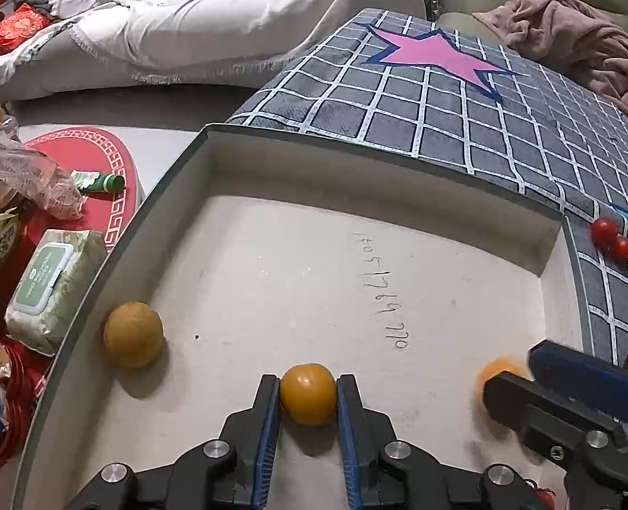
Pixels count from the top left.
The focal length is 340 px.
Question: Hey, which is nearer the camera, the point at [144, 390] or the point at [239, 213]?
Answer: The point at [144, 390] is closer.

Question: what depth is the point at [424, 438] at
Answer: That's 11 centimeters.

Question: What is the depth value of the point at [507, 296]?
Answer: The depth is 15 centimeters.

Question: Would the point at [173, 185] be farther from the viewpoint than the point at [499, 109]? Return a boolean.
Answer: false

